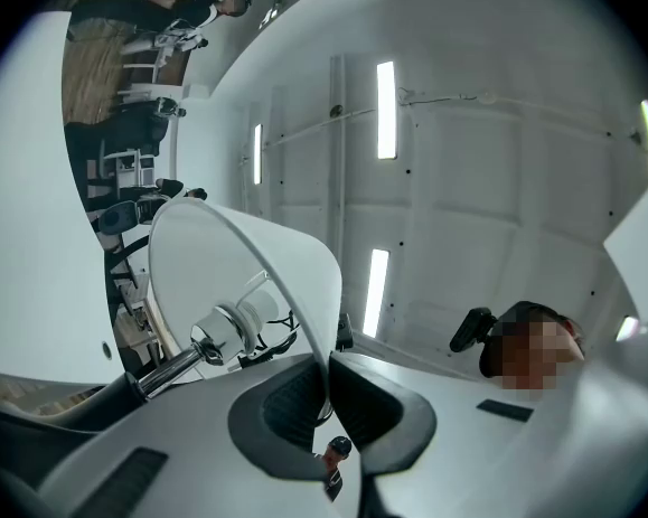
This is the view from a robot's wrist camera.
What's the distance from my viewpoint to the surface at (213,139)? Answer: It's 3.16 metres away.
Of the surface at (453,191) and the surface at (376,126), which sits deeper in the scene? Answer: the surface at (376,126)
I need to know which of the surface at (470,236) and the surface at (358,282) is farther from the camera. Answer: Probably the surface at (358,282).
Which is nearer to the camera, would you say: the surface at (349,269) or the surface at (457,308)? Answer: The surface at (457,308), by the look of it.
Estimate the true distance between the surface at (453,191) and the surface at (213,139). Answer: My estimate is 4.92 metres.
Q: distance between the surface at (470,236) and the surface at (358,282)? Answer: I'd say 1.93 metres.
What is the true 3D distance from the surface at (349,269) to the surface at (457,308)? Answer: I'd say 1.90 metres.
